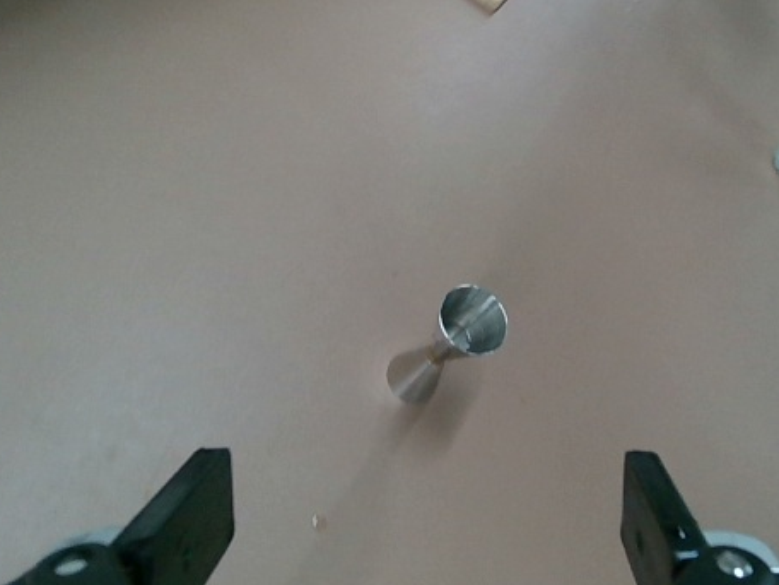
end effector approach distance the steel jigger at pixel (x=451, y=344): 0.243 m
